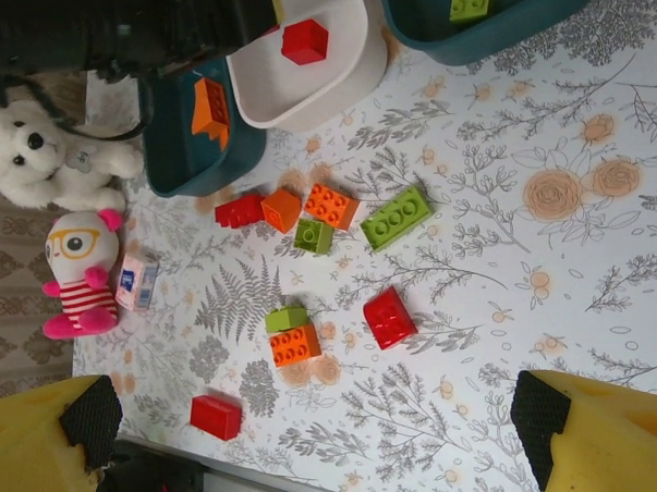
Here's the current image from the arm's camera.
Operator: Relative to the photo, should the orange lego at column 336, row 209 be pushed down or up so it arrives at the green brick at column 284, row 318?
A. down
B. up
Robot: A.
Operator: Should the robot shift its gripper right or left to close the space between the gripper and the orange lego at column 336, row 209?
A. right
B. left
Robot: A.
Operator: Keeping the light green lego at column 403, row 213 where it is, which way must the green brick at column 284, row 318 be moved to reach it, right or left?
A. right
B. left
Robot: A.
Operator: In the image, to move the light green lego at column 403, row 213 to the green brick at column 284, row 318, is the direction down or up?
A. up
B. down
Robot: B.
